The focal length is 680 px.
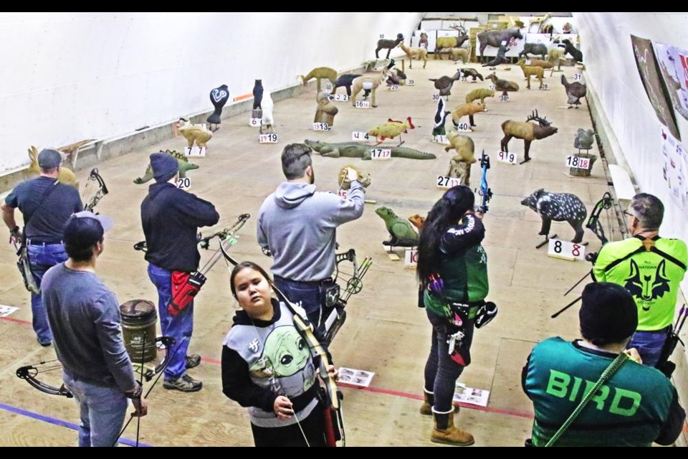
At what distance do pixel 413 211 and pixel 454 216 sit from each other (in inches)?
238

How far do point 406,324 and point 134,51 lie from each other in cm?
1049

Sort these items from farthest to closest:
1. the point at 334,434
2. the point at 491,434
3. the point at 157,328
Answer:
the point at 157,328, the point at 491,434, the point at 334,434

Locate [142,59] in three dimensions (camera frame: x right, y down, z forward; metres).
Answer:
(-4.41, -3.72, 14.94)

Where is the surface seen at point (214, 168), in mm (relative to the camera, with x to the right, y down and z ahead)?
(-2458, -1164, 12930)

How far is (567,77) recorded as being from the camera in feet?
94.8

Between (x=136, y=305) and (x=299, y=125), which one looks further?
(x=299, y=125)

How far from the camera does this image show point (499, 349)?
607 centimetres

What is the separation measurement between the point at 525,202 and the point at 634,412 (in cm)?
625

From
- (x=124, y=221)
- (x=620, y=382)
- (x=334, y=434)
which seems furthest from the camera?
(x=124, y=221)

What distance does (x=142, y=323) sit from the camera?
5.17 m

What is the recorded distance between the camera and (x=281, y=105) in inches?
864

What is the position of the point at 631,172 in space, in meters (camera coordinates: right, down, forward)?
(4.62, -0.91, 10.91)

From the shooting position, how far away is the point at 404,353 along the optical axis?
603 cm

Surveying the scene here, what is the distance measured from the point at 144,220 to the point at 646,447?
3.65 metres

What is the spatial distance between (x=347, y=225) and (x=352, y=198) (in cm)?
514

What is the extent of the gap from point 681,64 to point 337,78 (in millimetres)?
17499

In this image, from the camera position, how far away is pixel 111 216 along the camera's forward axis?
979 cm

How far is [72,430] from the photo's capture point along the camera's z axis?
4.76 m

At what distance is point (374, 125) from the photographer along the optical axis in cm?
1769

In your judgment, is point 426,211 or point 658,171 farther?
point 426,211

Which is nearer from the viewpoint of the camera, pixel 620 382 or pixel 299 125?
pixel 620 382

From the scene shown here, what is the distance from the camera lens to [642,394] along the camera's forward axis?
8.38ft
